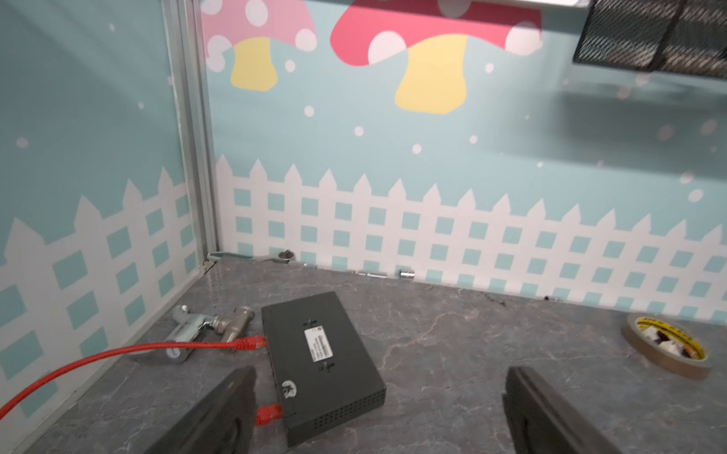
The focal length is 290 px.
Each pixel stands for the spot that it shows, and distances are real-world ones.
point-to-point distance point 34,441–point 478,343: 45 centimeters
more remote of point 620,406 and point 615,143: point 615,143
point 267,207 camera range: 52 centimeters
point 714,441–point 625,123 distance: 38 centimeters
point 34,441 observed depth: 27 centimeters
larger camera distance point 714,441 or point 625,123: point 625,123
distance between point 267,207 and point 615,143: 57 centimeters
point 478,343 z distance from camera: 40 centimeters
